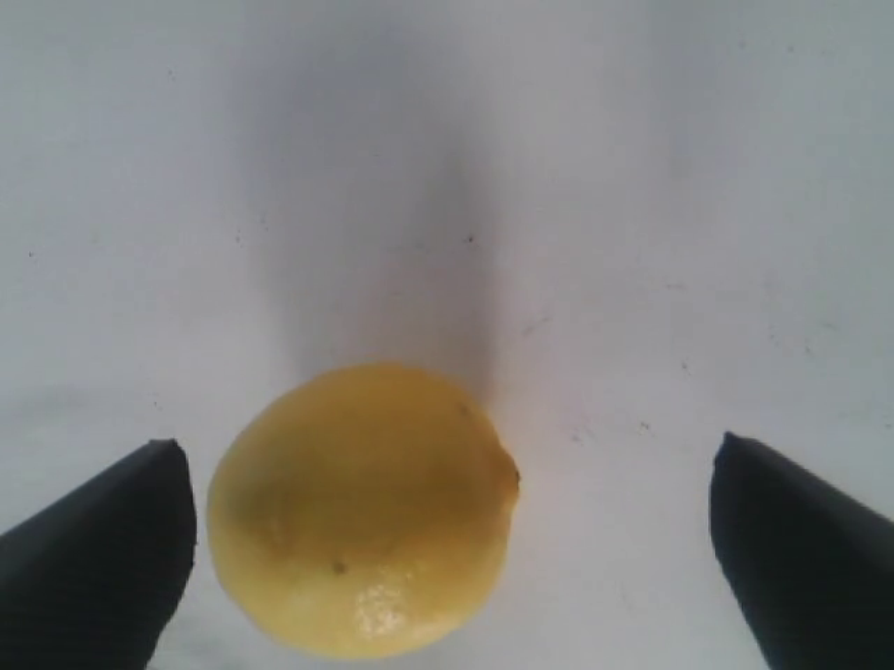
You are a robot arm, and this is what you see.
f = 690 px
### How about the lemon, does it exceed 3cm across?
Yes

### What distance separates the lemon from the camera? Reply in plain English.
Approximately 12.1cm.

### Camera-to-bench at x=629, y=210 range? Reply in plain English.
Estimated at 15.8cm.

